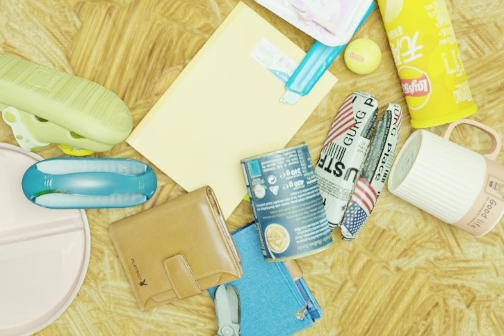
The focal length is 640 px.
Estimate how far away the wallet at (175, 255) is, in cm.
70.4
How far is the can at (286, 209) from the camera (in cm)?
67.2
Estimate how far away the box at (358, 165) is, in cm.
71.1
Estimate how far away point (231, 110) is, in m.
0.712
